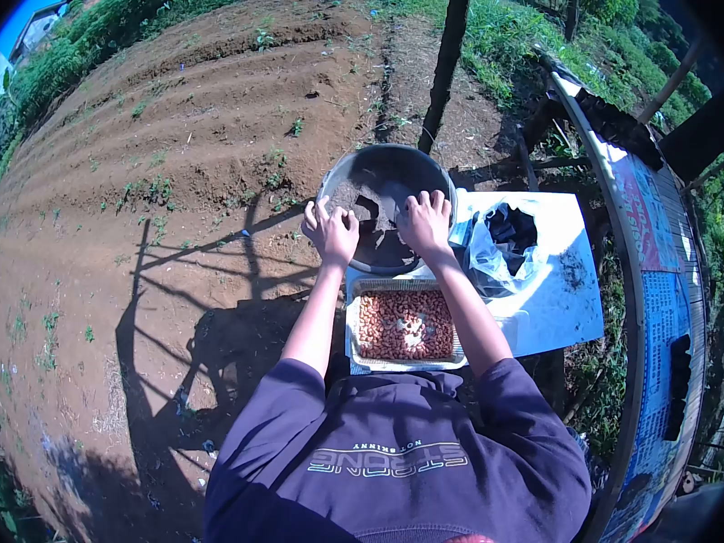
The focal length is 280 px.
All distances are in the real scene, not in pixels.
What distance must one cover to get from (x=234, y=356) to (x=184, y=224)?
927 millimetres

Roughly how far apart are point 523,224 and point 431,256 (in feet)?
1.18

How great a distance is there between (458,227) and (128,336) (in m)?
1.71

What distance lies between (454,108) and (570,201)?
4.146 feet

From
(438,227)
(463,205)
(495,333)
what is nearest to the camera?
(495,333)

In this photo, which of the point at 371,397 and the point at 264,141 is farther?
the point at 264,141

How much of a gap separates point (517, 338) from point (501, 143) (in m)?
1.37

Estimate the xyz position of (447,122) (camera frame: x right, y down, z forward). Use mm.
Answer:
(558, -967, 1561)

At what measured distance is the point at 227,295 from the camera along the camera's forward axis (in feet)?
4.06

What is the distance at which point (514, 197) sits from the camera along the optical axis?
0.62 m

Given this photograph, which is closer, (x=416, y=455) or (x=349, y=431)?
(x=416, y=455)

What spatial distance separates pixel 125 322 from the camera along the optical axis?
117.0 centimetres

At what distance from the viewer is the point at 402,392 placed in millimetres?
393

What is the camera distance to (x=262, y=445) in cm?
23.4

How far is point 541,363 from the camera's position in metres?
1.15

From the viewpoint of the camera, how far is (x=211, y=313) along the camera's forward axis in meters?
1.20

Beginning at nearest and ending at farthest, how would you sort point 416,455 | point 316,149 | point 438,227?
point 416,455 → point 438,227 → point 316,149

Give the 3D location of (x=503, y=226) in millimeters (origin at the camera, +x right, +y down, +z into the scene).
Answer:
(354, -113, 627)

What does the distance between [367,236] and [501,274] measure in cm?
31.2

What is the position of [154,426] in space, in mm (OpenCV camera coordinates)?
(-1156, 865, 1051)

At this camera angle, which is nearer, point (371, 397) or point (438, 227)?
point (371, 397)

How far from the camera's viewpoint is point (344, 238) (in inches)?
20.45

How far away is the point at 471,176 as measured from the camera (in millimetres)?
1505
